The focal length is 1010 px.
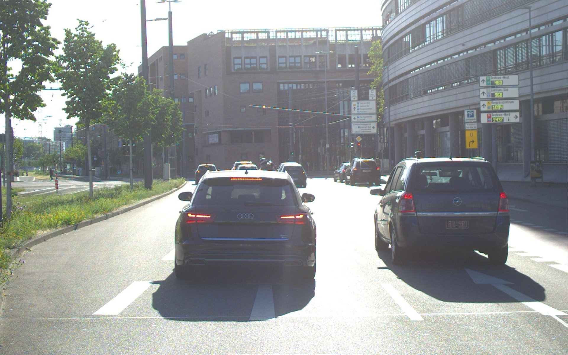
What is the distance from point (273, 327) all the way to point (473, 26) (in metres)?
52.5

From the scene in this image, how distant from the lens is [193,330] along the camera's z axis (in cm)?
939

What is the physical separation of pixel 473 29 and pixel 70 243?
1721 inches

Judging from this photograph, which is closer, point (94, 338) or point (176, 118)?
point (94, 338)

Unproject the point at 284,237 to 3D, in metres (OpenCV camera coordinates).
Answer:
(0.03, 0.76, 12.13)

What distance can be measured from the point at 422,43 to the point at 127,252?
56207 mm

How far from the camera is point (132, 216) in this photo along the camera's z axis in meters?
29.0

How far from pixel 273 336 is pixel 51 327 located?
2145mm

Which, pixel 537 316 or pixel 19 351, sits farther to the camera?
pixel 537 316

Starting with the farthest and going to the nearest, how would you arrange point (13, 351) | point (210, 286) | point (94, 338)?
point (210, 286), point (94, 338), point (13, 351)

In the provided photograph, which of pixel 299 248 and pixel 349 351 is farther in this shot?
pixel 299 248

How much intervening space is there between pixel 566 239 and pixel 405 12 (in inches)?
2318

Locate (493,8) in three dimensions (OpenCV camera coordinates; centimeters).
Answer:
(1178, -915, 5658)

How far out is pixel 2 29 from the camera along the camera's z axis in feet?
64.6

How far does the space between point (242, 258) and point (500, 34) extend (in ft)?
151

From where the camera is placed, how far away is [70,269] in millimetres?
14762

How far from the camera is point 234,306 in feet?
36.0

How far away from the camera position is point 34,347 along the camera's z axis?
849 centimetres

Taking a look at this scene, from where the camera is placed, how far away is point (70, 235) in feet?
69.7

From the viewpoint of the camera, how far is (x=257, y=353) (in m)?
8.29

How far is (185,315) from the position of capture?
10445 millimetres

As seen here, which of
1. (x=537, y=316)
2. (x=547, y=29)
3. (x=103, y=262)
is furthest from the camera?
(x=547, y=29)

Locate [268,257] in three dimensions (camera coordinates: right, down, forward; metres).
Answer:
(-0.16, 0.98, 11.94)
